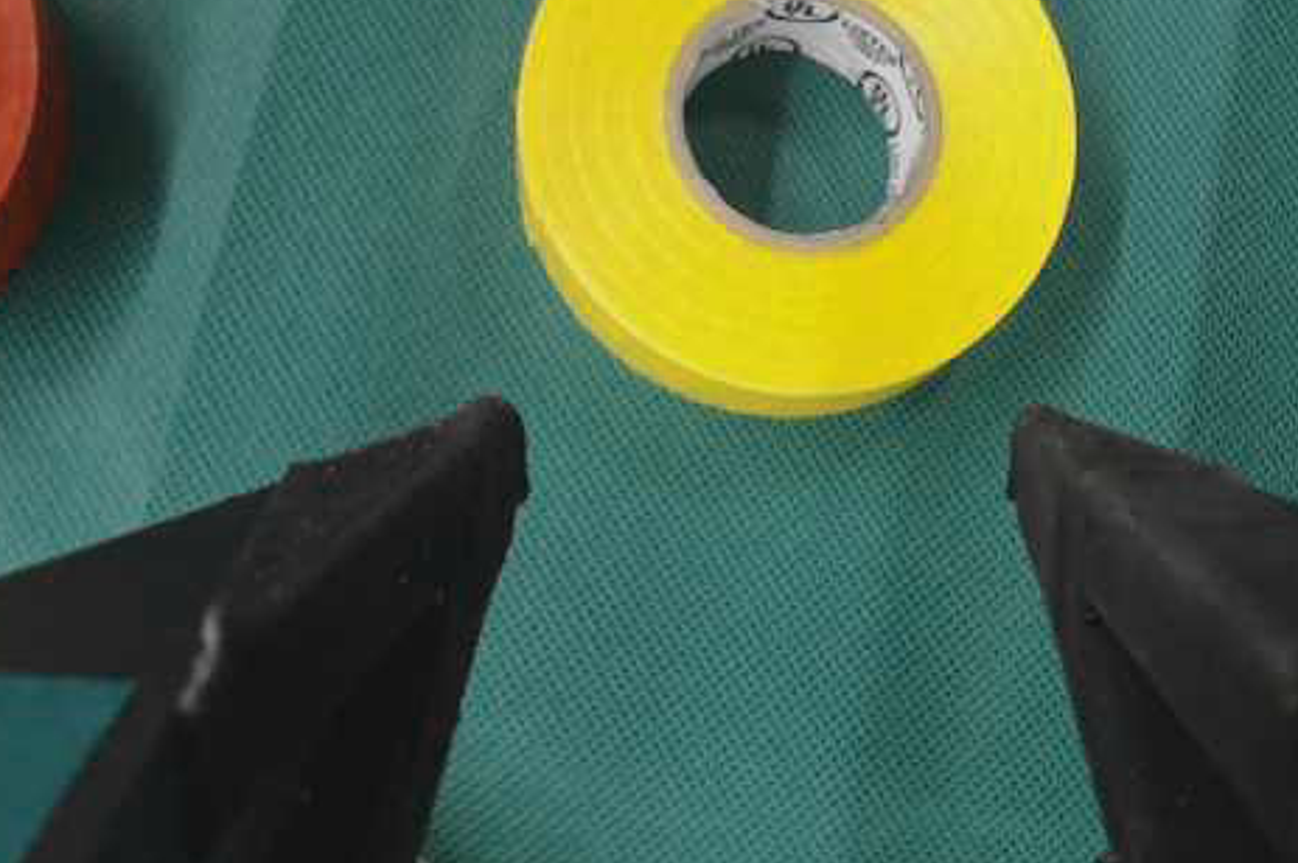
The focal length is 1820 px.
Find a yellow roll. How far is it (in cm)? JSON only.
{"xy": [623, 222], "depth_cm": 22.8}
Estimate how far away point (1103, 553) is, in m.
0.128
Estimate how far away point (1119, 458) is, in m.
0.132
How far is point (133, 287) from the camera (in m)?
0.236
